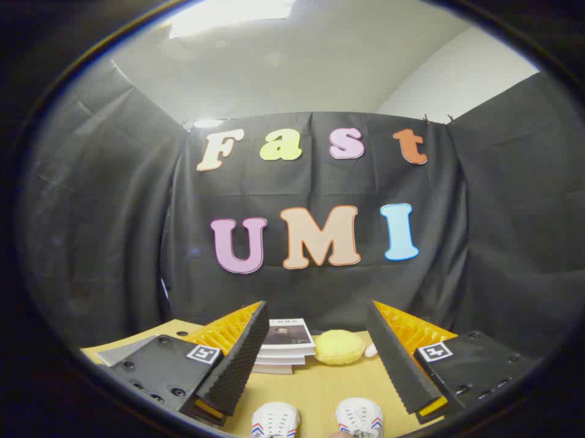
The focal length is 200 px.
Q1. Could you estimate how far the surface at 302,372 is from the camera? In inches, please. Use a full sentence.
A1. The estimated depth of the surface at 302,372 from the camera is 16.7 inches.

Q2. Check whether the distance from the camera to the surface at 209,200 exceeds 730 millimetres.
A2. yep

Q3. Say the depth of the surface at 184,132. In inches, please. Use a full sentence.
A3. The surface at 184,132 lies at roughly 48.4 inches from the camera.

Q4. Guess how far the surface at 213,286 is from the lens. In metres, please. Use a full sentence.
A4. The surface at 213,286 lies at roughly 0.963 metres from the camera.

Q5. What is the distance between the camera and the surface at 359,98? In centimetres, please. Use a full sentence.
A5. The camera sees the surface at 359,98 at a depth of 206.5 centimetres.

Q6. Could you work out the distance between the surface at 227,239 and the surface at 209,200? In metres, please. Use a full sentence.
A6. Between the surface at 227,239 and the surface at 209,200, the distance is 0.289 metres.

